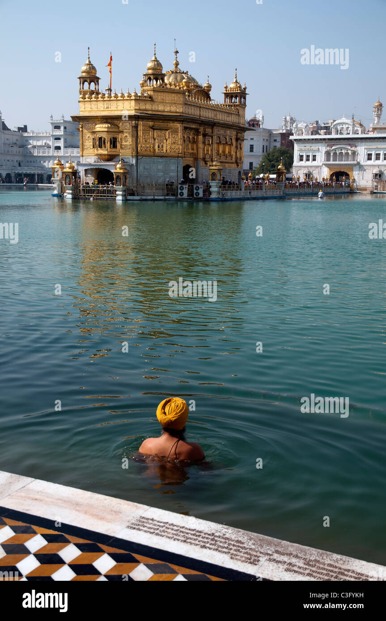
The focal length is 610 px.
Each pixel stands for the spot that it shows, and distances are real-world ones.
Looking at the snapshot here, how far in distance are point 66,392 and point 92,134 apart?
4749 centimetres

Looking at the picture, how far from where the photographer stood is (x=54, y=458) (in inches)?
213

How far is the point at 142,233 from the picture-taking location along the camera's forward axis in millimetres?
23266

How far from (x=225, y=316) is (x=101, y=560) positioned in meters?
7.22

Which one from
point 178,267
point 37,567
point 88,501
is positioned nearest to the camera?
point 37,567

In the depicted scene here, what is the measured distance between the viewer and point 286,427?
615cm

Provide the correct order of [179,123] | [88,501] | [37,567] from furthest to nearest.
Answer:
[179,123] > [88,501] > [37,567]

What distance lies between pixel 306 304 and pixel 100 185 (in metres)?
38.6

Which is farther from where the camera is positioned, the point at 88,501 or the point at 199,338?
the point at 199,338

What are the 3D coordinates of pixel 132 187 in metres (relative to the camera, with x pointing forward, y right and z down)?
(48.97, -4.83, -9.87)

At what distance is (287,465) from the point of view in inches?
213

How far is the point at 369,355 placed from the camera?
8391 millimetres

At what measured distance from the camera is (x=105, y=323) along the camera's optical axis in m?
10.0

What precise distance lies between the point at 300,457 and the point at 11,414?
2.99 meters

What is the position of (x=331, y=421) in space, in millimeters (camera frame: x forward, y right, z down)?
(6320, 1428, 1149)

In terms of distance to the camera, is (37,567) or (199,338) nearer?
(37,567)

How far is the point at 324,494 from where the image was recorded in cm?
492

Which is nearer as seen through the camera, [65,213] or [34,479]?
[34,479]

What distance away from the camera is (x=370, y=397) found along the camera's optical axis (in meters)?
6.93

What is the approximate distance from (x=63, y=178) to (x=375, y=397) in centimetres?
4674

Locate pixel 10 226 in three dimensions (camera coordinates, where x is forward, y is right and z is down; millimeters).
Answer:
(26531, -7916, -3657)

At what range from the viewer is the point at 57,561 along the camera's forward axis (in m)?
3.56
